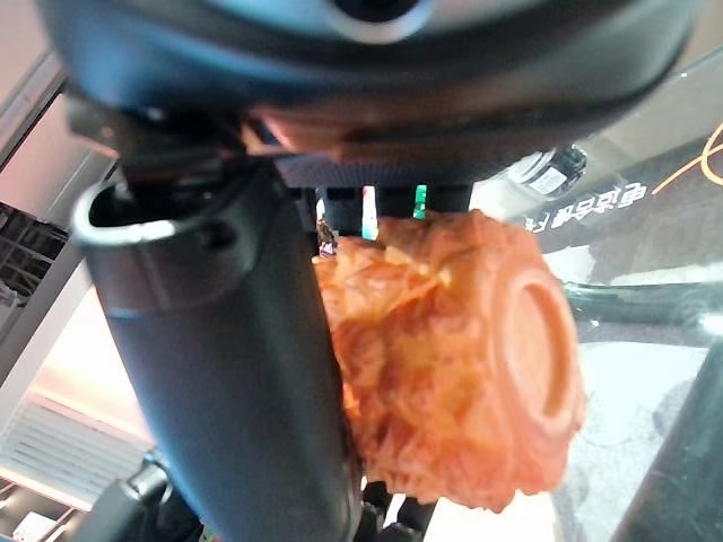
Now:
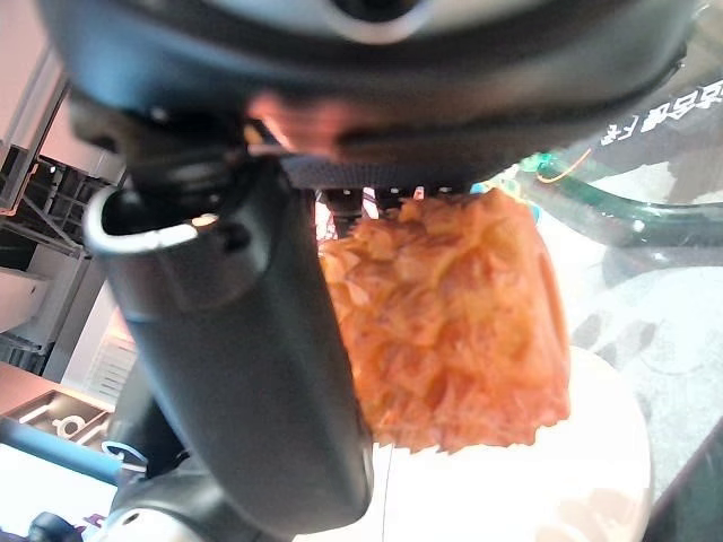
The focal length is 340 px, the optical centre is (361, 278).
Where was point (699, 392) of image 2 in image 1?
[629, 466]
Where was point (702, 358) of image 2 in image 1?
[628, 431]
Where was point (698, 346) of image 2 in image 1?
[624, 419]
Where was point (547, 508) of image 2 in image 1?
out of view
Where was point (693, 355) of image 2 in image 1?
[620, 428]
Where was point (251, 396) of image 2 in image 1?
on the gripper
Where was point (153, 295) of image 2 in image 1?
on the gripper
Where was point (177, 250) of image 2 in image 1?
on the gripper
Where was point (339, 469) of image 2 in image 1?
on the gripper
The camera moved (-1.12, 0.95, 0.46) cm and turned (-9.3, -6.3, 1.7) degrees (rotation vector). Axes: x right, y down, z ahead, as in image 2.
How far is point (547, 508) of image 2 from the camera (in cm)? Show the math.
Match in image 1: out of view, so can't triangulate
Depth by eye ≈ 24.6 cm
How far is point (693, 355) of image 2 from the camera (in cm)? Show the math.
Match in image 1: (620, 428)
Lens distortion: small
Corrected for the turn = (620, 428) rotated by (9.3, 6.3, -1.7) degrees = (671, 368)
Parallax in x = 671 - 693 = -22 px
Pixels from centre = 671 - 361 = 310 px
Depth = (focal length · move right - pixels from centre · move ahead) / parallax = (340 · (-1.12) - 310 · 0.46) / (-22) = (-380.8 - 142.6) / (-22) = -523.4 / (-22) = 23.8 cm
